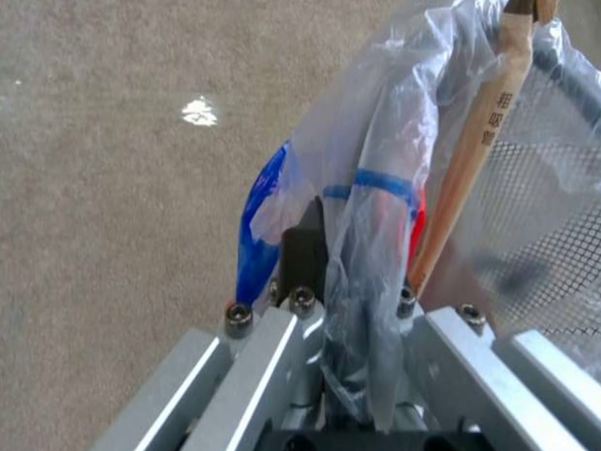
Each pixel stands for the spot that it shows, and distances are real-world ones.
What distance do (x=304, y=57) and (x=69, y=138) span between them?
1.269 ft

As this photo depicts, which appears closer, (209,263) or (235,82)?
(209,263)

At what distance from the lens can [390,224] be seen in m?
0.09

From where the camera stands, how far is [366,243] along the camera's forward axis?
96 mm

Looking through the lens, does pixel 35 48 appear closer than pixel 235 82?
Yes

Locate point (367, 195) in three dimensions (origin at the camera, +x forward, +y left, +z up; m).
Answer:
(0.096, -0.021, 0.007)

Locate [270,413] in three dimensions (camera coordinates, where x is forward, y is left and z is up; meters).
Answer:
(0.074, 0.007, -0.033)

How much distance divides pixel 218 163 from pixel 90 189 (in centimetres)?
16.3

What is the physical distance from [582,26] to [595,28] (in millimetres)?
126

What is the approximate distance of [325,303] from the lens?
4.04 inches

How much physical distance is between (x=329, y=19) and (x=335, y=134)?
1.988 ft

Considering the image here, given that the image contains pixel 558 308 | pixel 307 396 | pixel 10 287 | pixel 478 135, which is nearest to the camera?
pixel 307 396

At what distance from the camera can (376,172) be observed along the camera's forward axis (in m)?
0.10

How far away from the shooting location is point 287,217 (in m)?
0.14

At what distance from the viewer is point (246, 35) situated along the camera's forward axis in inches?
21.40

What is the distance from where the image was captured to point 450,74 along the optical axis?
0.372 feet

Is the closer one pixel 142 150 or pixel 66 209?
pixel 66 209

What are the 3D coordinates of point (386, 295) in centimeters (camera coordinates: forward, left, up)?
(9.4, -2.6, -1.5)

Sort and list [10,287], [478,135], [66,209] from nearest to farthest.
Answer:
[478,135], [10,287], [66,209]

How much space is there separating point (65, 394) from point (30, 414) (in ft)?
0.09

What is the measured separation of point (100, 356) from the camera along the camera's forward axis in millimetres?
356

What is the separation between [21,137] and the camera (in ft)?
1.21

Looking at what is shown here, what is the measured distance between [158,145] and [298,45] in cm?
30.0
